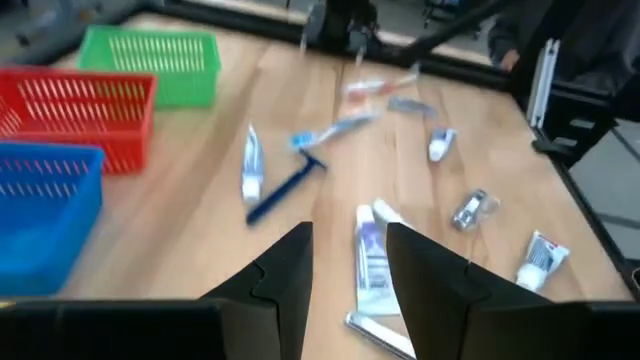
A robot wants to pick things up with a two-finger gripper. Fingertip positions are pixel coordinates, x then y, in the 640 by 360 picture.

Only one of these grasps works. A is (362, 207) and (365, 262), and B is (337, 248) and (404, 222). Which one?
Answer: B

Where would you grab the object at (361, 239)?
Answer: [[341, 240], [389, 253]]

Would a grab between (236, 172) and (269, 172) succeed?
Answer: Yes

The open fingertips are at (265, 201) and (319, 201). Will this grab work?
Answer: No

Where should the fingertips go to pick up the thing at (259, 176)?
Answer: [[233, 169], [273, 171]]

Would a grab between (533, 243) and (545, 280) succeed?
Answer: No

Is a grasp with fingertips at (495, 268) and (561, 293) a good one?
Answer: Yes

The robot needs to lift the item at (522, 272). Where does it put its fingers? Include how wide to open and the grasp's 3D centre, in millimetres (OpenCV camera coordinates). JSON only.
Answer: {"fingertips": [[511, 246], [563, 287]], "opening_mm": 57, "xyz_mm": [217, 84, 326]}

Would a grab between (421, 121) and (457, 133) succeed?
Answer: No

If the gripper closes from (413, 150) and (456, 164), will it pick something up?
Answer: Yes

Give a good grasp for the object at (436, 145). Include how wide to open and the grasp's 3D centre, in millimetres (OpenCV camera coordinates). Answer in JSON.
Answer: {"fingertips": [[417, 138], [460, 155]], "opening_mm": 63, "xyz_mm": [161, -50, 448]}

